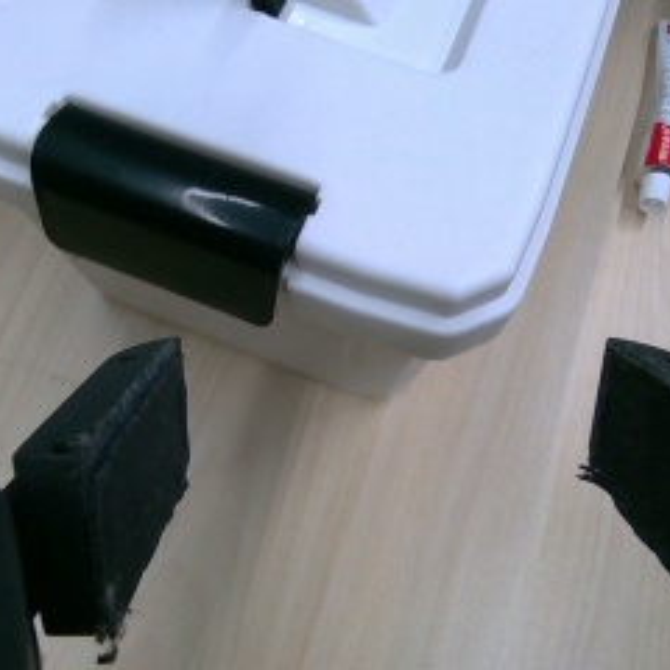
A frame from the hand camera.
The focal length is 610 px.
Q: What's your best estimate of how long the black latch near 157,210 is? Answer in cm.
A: 6.4 centimetres.
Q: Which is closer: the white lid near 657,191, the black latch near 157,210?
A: The black latch.
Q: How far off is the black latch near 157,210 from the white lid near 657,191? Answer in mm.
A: 259 millimetres.
